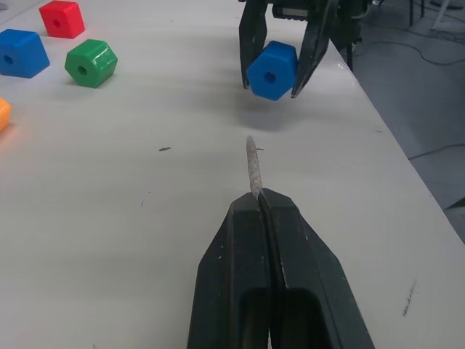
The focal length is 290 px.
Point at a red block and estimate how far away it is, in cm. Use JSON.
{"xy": [62, 17], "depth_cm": 29.9}
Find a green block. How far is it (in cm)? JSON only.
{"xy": [91, 62], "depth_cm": 22.4}
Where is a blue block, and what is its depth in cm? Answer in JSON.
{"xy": [23, 54], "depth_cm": 23.7}
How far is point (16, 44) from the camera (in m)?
0.231
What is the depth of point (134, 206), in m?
0.154
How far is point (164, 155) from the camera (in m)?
0.184
